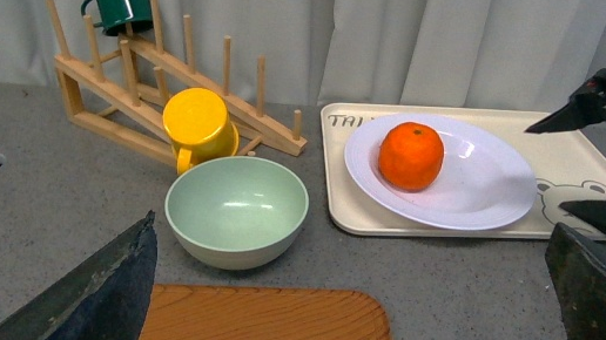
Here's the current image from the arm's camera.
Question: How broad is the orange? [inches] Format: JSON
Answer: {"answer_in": 2.7}

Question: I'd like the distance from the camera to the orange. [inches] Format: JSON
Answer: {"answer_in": 20.4}

